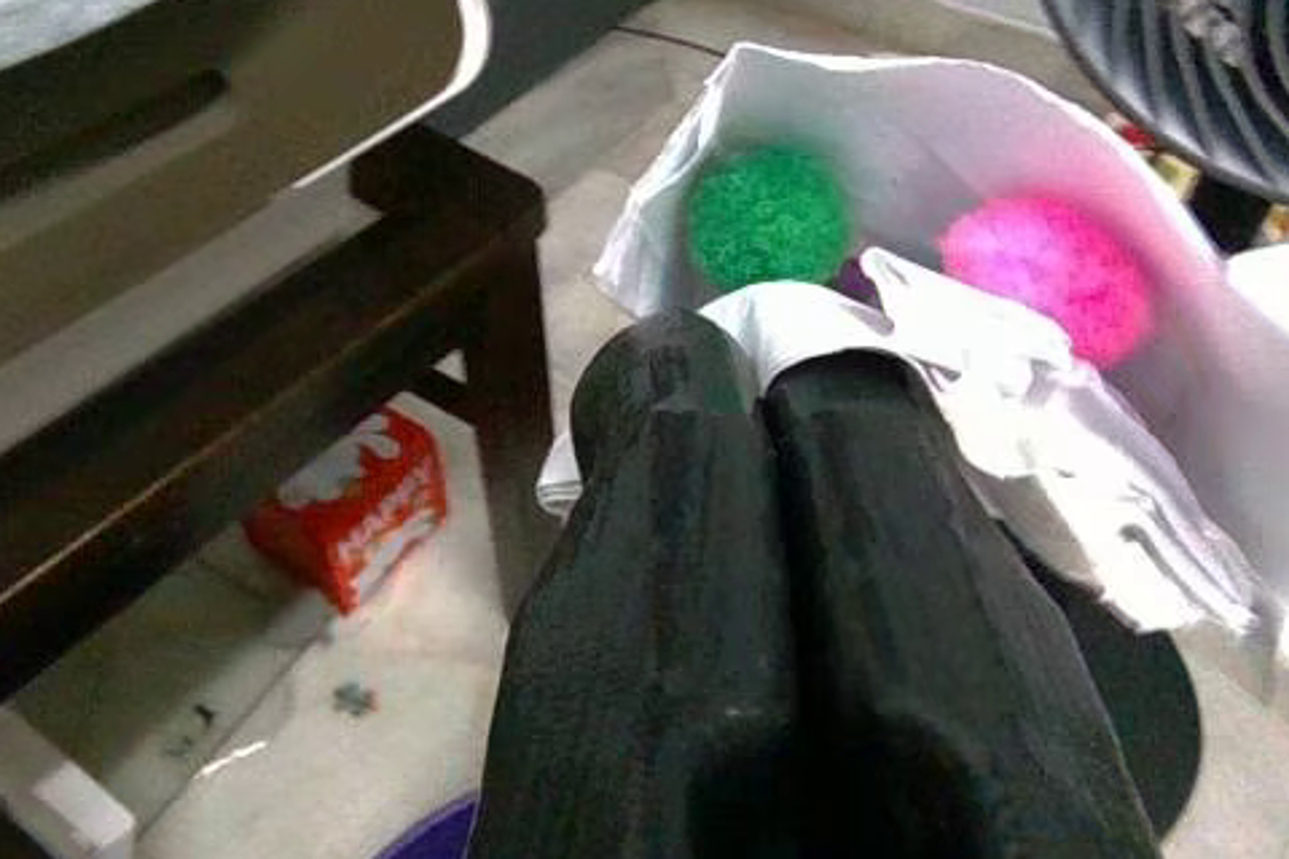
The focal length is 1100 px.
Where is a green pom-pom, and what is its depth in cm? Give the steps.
Position in the image: (766, 216)
Opposite edges: (683, 223), (843, 209)
Span in pixels = √((843 - 683)² + (223 - 209)²) = 161 px
Physical span ≈ 1.8 cm
Distance = focal length · physical span / span in pixels = 1100 · 1.8 / 161 = 12.3 cm
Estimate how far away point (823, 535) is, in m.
0.07
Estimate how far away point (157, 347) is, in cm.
47.4
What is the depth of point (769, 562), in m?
0.07
